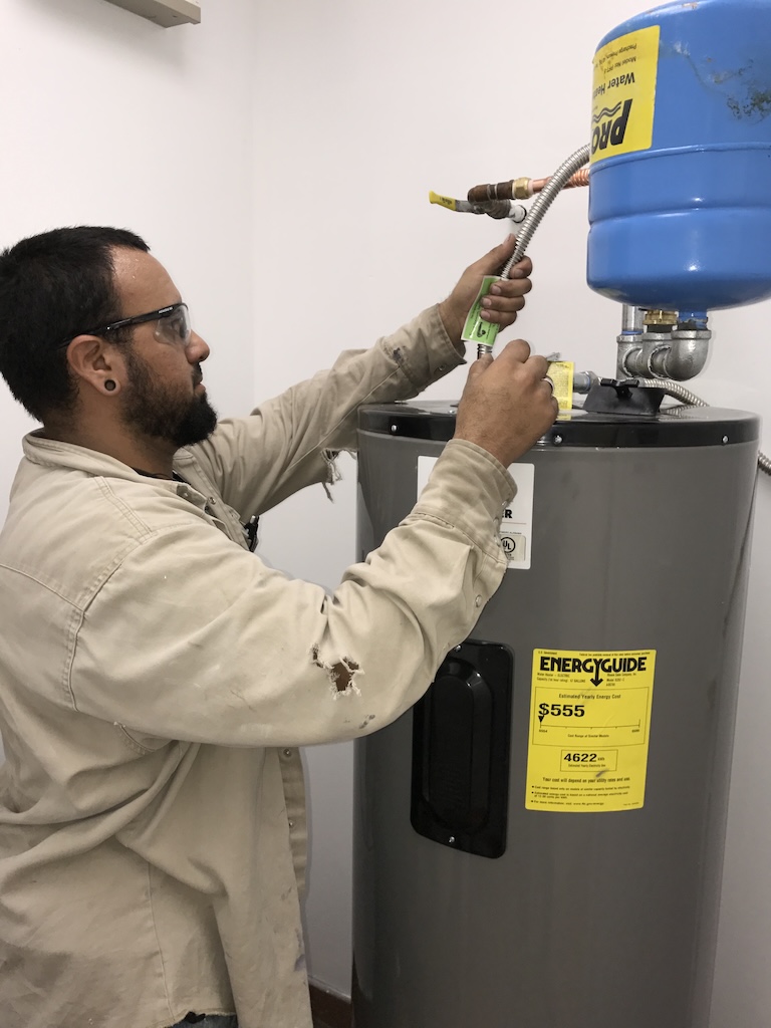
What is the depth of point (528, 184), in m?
1.022
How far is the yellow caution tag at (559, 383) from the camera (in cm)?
85.8
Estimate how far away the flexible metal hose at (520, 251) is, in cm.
87.9
